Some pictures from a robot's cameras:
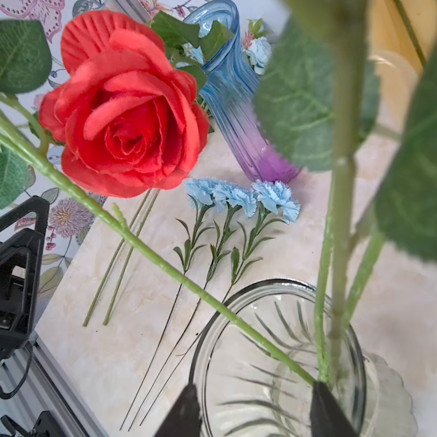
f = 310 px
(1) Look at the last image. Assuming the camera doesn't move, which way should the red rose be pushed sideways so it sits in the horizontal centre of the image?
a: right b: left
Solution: a
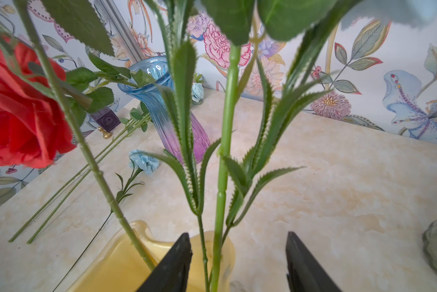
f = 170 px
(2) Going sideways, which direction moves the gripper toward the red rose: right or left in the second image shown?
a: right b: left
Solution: b
